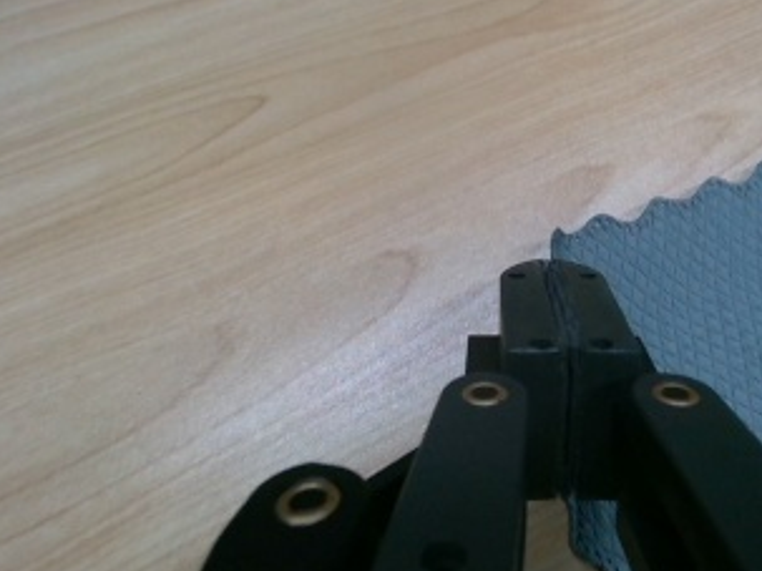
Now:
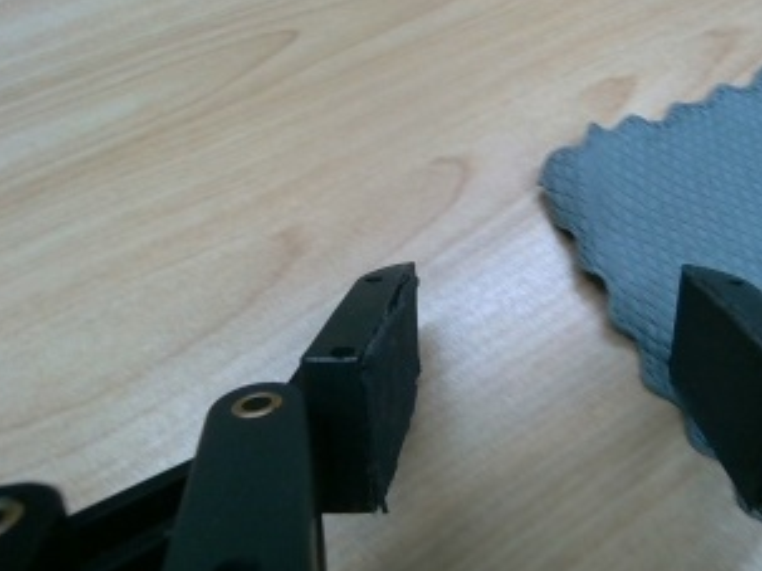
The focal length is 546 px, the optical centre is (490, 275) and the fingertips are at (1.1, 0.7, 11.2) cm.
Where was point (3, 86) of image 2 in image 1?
out of view
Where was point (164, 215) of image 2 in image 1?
[105, 297]
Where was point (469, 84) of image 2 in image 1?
[432, 165]
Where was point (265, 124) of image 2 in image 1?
[218, 201]
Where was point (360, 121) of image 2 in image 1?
[314, 204]
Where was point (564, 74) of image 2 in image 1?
[535, 158]
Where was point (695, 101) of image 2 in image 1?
[678, 198]
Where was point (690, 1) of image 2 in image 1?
[687, 76]
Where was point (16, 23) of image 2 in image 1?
out of view
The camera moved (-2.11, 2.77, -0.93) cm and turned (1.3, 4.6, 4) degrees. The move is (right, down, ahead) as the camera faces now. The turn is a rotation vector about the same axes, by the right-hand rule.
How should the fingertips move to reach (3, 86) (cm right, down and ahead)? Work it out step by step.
Same point in image 1: out of view, so can't triangulate
Estimated depth ≈ 14.0 cm
Right of the camera = (x - centre x) × depth / focal length = (3 - 490) × 14.0 / 546 = -12.5 cm
Down from the camera = (y - centre y) × depth / focal length = (86 - 275) × 14.0 / 546 = -4.8 cm
Offset = (right, down, depth) - fingertips = (-12.5, -4.8, 14.0) - (1.1, 0.7, 11.2) = (-13.6, -5.5, 2.8) cm
Would the fingertips close on that exact spot? no
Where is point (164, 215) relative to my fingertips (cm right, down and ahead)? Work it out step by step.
Same point in image 1: (105, 297)
Lens distortion: small
Corrected for the turn = (105, 297) rotated by (-1.3, -4.6, -4) degrees = (38, 341)
Parallax in x = 38 - 164 = -126 px
Pixels from centre = 38 - 490 = -452 px
Depth = (focal length × move right - pixels from centre × move ahead) / parallax = (546 × (-2.11) - (-452) × (-0.93)) / (-126) = (-1152.06 - 420.36) / (-126) = -1572.42 / (-126) = 12.5 cm
Right of the camera = (x - centre x) × depth / focal length = (164 - 490) × 12.5 / 546 = -7.5 cm
Down from the camera = (y - centre y) × depth / focal length = (215 - 275) × 12.5 / 546 = -1.4 cm
Offset = (right, down, depth) - fingertips = (-7.5, -1.4, 12.5) - (1.1, 0.7, 11.2) = (-8.6, -2.1, 1.3) cm
Would the fingertips close on that exact spot? no
